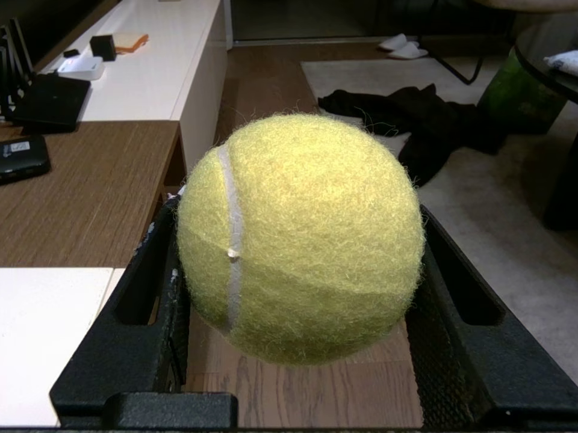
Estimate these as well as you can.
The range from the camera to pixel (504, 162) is 137.3 centimetres.
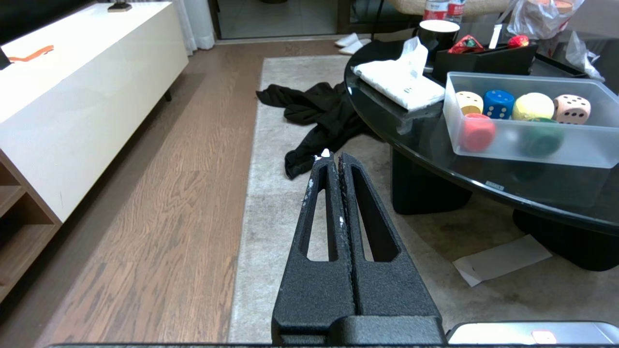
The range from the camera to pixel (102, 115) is 100.6 centimetres.
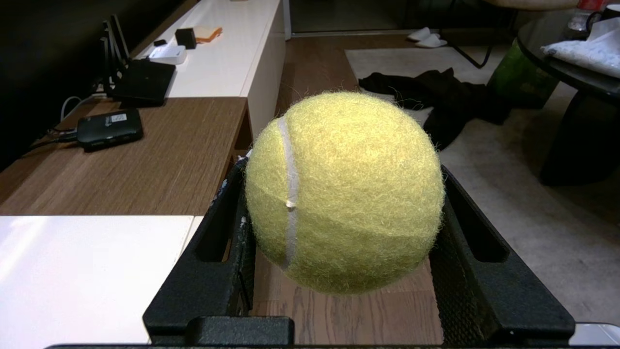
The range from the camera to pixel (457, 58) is 194.5 centimetres.
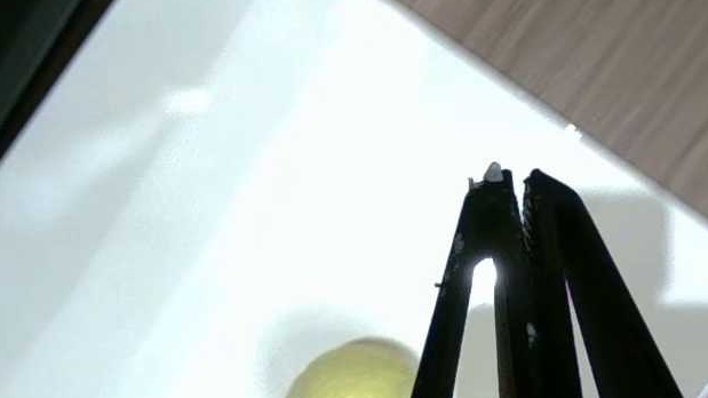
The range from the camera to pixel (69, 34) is 41.4 centimetres.
